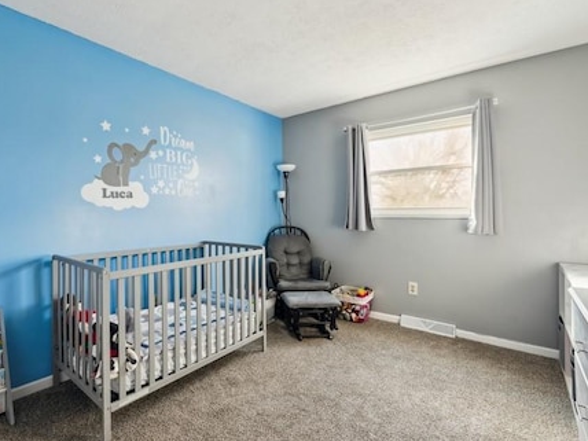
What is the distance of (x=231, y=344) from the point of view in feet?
7.42

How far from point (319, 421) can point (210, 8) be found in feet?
8.01

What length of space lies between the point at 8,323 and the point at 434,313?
11.2 feet

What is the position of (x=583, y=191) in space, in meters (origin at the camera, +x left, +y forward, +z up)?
(-2.04, 2.74, 0.22)

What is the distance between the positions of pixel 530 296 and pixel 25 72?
4.02m

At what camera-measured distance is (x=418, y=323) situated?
3.32 m

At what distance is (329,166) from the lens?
3769 millimetres

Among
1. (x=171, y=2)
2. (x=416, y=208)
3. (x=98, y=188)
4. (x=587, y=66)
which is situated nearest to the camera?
(x=171, y=2)

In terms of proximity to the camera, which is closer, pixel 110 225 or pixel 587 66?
pixel 110 225

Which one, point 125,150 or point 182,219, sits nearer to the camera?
point 125,150

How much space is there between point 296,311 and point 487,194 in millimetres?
1869

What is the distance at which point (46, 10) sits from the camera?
1595 mm

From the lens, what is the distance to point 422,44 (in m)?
2.46

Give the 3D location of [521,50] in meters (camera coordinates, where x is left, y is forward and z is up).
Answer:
(-1.65, 2.69, 1.29)

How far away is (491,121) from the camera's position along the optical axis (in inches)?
115

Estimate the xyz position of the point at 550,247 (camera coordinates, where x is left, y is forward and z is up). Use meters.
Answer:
(-1.90, 2.85, -0.20)

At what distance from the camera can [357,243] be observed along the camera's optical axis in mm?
3638

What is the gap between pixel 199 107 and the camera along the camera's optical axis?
2.84 m

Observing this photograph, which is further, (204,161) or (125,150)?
(204,161)

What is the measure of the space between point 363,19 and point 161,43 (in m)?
1.38

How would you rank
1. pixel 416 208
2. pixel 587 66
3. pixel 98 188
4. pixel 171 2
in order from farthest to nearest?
pixel 416 208
pixel 587 66
pixel 98 188
pixel 171 2

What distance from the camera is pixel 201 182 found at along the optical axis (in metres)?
2.88

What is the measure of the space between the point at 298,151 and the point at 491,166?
1919 mm
